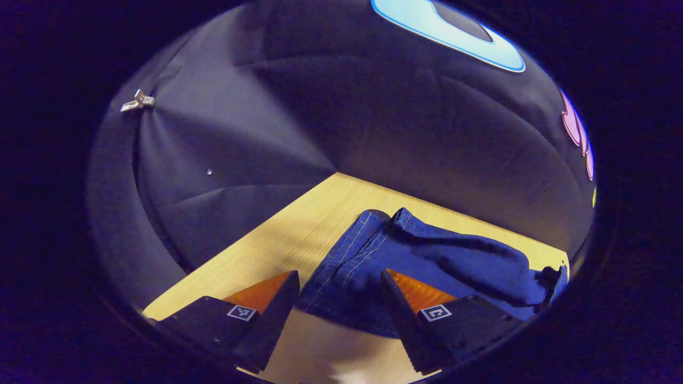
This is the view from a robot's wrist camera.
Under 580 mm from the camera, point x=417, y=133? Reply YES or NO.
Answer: YES
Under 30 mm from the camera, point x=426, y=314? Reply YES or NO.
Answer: NO
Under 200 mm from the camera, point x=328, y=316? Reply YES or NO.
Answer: YES
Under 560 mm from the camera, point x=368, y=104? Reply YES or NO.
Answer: YES
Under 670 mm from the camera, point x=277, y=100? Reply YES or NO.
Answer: YES
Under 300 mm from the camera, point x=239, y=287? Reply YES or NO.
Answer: YES
